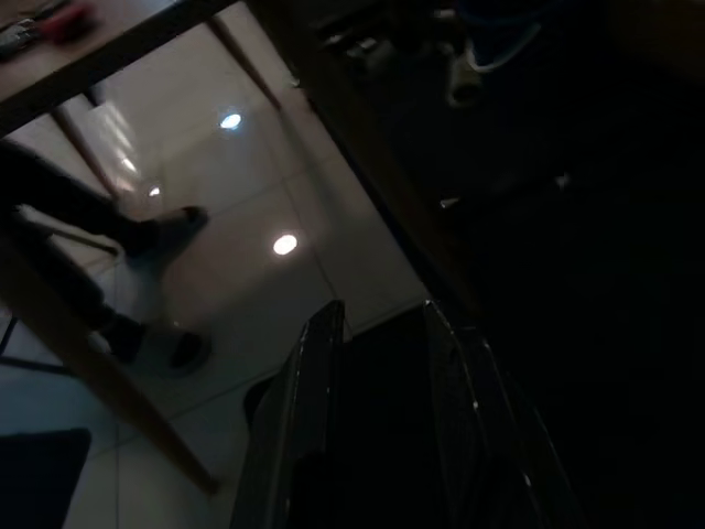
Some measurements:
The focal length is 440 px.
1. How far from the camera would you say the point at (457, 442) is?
0.079m
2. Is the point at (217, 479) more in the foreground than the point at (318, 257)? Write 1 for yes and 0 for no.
1
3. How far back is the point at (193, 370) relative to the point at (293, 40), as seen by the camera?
0.537m
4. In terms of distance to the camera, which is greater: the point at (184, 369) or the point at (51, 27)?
The point at (184, 369)
